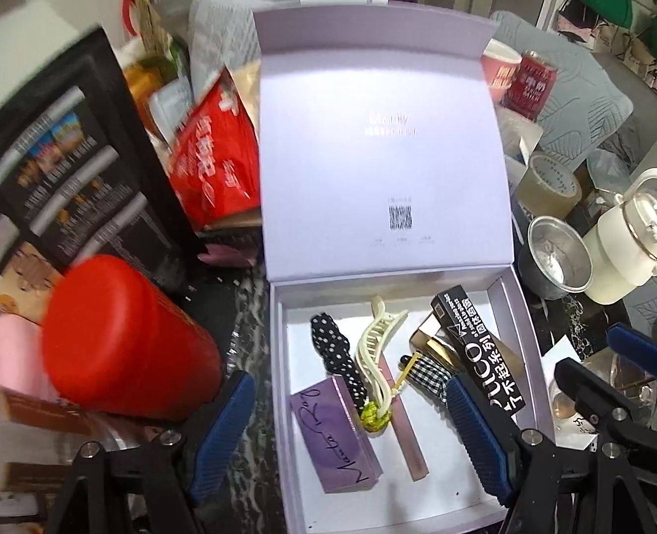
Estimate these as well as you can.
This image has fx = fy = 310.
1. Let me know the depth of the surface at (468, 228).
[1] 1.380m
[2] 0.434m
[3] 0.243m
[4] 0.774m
[3] 0.243m
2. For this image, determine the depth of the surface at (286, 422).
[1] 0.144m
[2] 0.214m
[2] 0.214m
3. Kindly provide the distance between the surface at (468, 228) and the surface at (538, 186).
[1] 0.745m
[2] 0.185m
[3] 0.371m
[2] 0.185m
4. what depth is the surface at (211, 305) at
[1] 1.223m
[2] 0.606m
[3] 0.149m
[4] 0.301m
[4] 0.301m
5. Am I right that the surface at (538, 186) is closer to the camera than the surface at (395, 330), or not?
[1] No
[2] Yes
[1] No
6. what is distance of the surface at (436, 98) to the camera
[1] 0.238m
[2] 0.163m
[1] 0.238m
